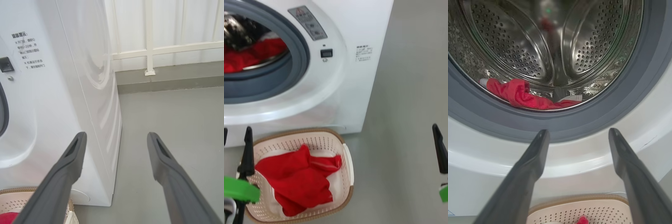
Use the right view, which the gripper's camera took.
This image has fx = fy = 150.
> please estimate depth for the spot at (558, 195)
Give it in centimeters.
The depth is 37.1cm.
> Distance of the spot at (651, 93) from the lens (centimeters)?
It's roughly 21.2cm from the lens.
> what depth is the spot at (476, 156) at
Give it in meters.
Close to 0.292m.
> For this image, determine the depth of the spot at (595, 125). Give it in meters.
Roughly 0.252m from the viewpoint.
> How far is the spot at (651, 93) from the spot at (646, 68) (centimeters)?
Roughly 4.5cm in a straight line.
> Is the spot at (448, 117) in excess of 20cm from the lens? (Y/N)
Y
